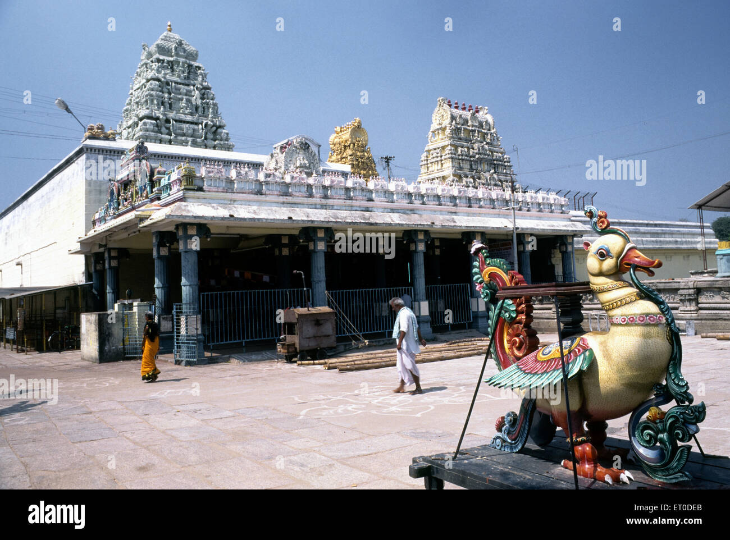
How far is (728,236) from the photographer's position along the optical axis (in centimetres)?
2641

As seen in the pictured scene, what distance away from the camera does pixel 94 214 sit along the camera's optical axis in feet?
72.3

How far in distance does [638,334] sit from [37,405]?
957 centimetres

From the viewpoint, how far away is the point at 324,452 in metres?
5.85

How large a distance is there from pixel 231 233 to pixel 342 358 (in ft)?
19.7

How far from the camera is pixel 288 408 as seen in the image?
854 centimetres

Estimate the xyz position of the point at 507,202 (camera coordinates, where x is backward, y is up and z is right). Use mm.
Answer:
(-21969, 2735, 5753)

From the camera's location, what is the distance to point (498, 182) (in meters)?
41.7

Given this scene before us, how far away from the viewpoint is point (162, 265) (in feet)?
51.6

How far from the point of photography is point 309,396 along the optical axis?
31.7 feet

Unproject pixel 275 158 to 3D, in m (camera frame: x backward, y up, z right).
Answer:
(-17.69, 3.65, -2.90)

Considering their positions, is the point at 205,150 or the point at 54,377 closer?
the point at 54,377

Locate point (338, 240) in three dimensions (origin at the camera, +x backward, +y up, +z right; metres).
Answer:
(-17.53, 0.95, -0.86)

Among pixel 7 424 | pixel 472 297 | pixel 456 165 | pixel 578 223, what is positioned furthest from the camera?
pixel 456 165

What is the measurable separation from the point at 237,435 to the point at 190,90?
116 feet

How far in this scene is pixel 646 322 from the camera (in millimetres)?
3631

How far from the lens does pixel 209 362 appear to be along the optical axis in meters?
14.6

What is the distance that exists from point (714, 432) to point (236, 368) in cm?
1061

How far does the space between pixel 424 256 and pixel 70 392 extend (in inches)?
649

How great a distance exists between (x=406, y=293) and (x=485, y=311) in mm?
3546
